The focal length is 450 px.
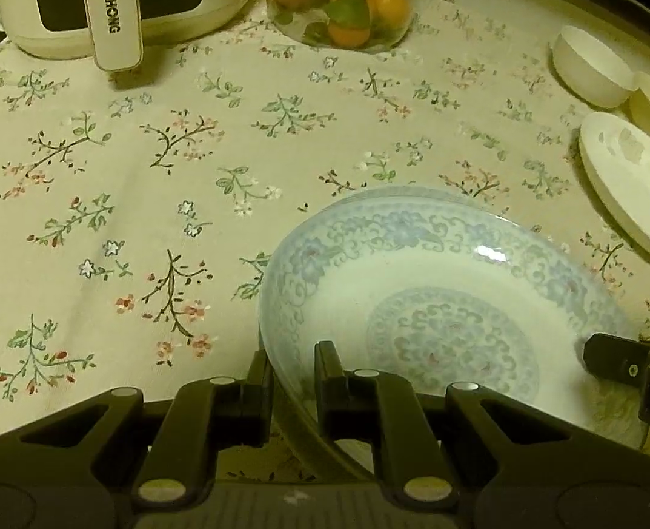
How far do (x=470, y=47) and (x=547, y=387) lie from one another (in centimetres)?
37.8

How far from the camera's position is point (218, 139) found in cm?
28.0

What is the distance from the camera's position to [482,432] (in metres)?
0.075

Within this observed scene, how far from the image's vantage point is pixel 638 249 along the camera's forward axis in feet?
1.033

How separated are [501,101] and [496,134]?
0.194 feet

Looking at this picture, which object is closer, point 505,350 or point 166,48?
point 505,350

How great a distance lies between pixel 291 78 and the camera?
32.5cm

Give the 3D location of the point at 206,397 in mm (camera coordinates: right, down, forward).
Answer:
(-24, 28, 89)

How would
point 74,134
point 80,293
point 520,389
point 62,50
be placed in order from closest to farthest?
point 520,389 → point 80,293 → point 74,134 → point 62,50

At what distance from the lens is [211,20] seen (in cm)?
32.8

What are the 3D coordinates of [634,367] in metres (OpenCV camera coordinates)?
(0.132, 0.044, 0.155)

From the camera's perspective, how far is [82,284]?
0.696 ft

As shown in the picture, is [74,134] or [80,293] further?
[74,134]

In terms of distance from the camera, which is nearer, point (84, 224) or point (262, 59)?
point (84, 224)

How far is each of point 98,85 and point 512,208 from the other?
0.316m

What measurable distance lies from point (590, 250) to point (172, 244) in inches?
11.56

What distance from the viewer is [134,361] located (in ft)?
0.652

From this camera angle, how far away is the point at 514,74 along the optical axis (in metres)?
0.414

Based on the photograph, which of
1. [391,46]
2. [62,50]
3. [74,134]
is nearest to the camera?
[74,134]

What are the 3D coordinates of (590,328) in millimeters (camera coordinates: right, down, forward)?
(136, 33, 199)

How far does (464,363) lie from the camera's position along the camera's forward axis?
0.621 ft

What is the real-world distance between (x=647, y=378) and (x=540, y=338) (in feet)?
0.247

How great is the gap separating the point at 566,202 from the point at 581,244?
0.039 metres
